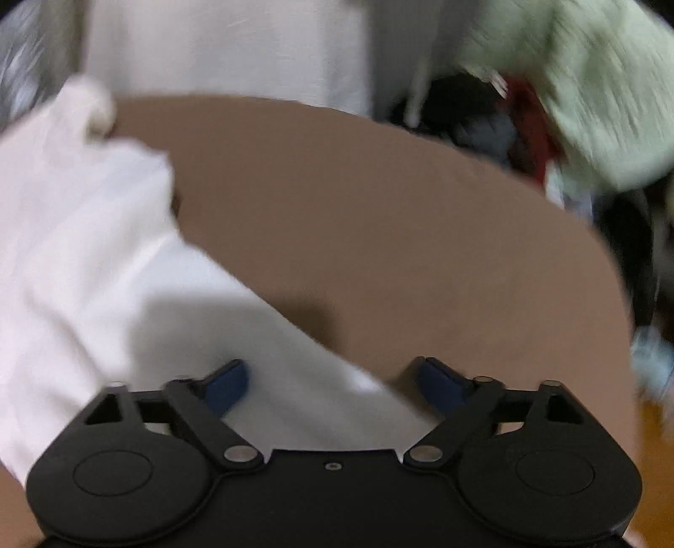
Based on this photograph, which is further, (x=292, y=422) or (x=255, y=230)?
(x=255, y=230)

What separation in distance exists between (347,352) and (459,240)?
11.6cm

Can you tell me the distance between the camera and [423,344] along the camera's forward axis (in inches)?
6.13

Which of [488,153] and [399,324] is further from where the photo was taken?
[488,153]

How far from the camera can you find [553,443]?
0.170 ft

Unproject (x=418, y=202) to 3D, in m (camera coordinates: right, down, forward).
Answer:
(0.065, -0.066, 0.224)

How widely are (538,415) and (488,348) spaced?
9.5 cm

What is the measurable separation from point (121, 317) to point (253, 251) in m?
0.090

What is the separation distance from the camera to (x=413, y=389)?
14.2 cm

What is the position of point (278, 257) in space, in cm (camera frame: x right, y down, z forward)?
(-3.0, -2.0, 18.4)

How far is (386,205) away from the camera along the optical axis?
0.219 metres

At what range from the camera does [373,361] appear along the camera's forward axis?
0.149 m

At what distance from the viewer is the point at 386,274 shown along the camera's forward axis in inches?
7.17

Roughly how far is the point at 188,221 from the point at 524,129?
578mm

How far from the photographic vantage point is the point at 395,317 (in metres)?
0.165

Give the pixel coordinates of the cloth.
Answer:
[105,261]

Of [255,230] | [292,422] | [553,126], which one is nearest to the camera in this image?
[292,422]

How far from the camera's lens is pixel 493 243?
205mm
